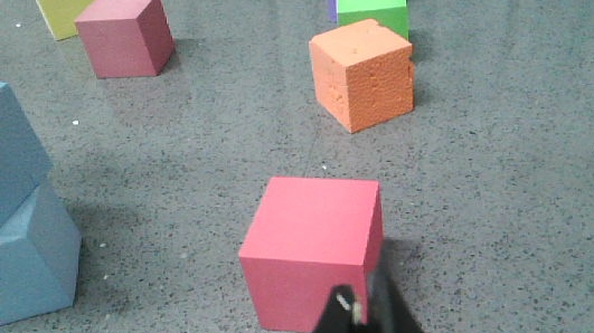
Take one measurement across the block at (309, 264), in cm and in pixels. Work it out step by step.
Real size ≈ 8.2 cm
Endpoints: (307, 331), (313, 178)
Size in the image = √((313 - 307)² + (331 - 178)²) = 153 px
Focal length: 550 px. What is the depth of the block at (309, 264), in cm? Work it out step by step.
Depth = focal length · real size / size in the image = 550 · 8.2 / 153 = 29.5 cm
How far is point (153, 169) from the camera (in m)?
0.425
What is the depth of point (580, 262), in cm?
32.3
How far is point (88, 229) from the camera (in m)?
0.378
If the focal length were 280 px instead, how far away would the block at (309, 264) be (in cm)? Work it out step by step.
Depth = focal length · real size / size in the image = 280 · 8.2 / 153 = 15.0 cm
